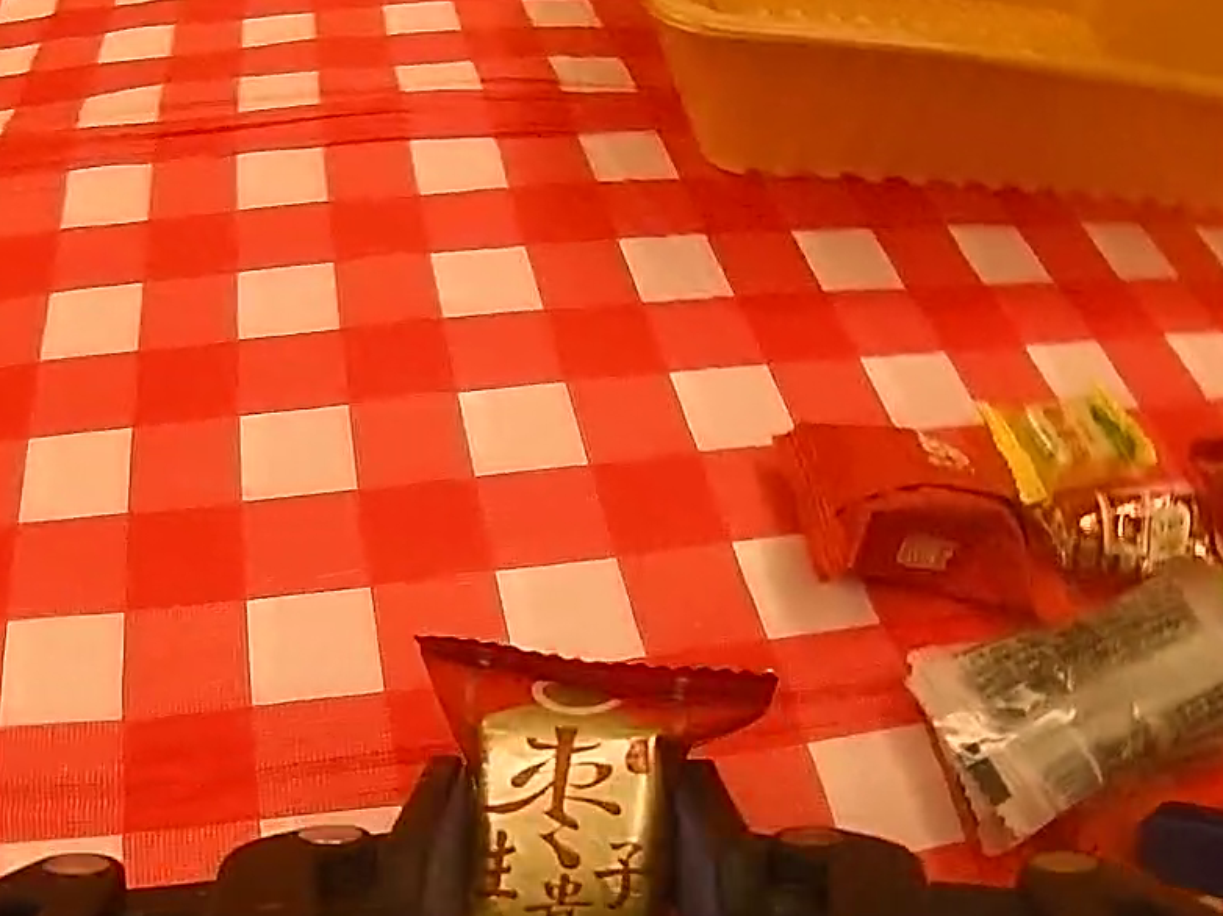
1. To slide the red checkered cloth @ column 254, row 285 to the nearest side edge of the photo, which way should it move, right or left? Return JSON.
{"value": "left"}
2. If each half of the frame held a separate inventory, which half's inventory, left or right, would contain the red snack packet @ column 921, row 510? Return JSON.
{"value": "right"}
